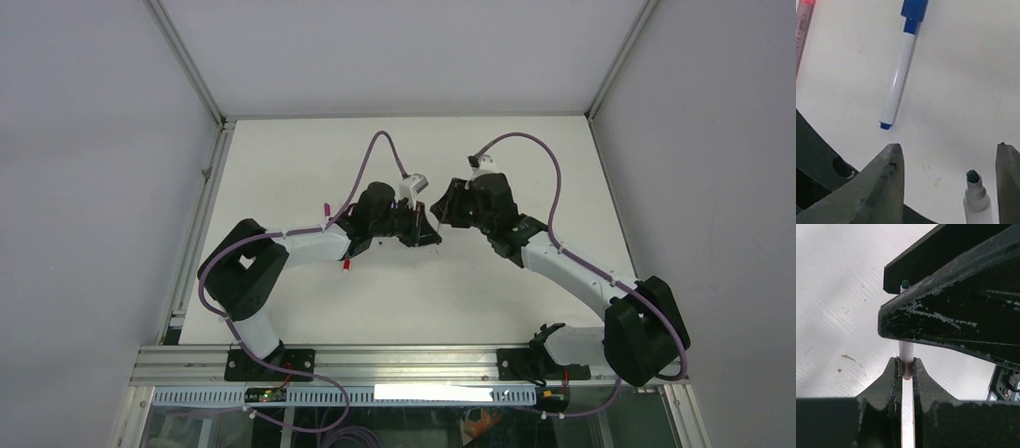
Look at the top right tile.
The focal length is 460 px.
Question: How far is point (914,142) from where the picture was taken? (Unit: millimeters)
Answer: 330 mm.

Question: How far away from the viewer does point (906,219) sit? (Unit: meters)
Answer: Approximately 0.179 m.

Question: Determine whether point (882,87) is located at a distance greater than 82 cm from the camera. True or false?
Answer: false

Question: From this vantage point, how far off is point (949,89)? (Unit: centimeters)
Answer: Maybe 31.5 cm.

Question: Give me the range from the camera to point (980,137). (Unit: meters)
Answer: Around 0.298 m.

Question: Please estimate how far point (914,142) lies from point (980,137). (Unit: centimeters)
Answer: It comes to 5.3 cm.

